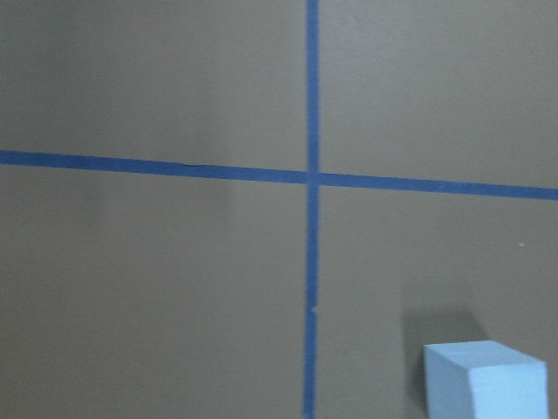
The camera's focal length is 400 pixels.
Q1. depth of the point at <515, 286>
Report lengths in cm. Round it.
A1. 34

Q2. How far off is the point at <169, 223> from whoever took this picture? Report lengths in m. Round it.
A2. 0.31

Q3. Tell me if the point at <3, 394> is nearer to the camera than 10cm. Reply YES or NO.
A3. NO

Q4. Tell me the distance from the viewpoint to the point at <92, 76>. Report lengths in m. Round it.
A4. 0.30

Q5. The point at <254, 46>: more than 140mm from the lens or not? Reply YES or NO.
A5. YES

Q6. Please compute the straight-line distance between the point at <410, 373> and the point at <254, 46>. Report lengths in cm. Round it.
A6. 29

